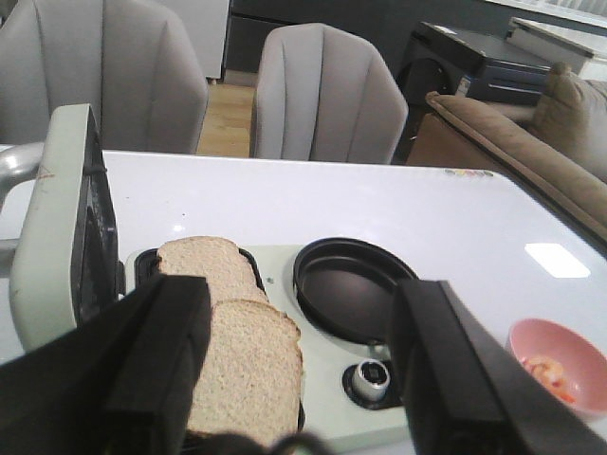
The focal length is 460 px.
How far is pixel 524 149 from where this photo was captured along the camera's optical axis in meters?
1.548

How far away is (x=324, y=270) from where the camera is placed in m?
0.587

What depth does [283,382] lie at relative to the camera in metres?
0.417

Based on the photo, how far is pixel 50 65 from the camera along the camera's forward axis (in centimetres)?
110.8

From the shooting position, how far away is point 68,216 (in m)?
0.281

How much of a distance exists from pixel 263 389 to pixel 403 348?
334mm

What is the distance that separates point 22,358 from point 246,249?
50.6 cm

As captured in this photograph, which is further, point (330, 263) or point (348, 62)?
point (348, 62)

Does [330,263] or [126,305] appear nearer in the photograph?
[126,305]

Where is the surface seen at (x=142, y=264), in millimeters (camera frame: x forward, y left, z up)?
(519, 179, -65)

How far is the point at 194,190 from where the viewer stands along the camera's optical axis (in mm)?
773

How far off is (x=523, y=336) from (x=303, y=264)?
11.43 inches

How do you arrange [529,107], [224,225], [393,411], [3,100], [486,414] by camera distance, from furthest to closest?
1. [529,107]
2. [3,100]
3. [224,225]
4. [393,411]
5. [486,414]

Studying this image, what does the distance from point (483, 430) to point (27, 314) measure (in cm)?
23.8

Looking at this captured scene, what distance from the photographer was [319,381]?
1.458 ft

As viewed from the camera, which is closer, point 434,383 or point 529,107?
point 434,383

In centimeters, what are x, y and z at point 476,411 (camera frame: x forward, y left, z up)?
(7.3, -2.7, -3.2)

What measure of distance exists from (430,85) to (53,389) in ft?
7.514

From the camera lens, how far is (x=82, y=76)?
1157mm

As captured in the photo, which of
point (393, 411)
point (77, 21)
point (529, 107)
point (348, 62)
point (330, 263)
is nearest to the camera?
point (393, 411)

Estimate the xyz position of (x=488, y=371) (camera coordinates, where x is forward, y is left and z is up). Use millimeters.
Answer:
(81, -32, -29)

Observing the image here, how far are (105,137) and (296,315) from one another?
958 mm

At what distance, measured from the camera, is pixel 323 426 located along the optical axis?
41.0 cm
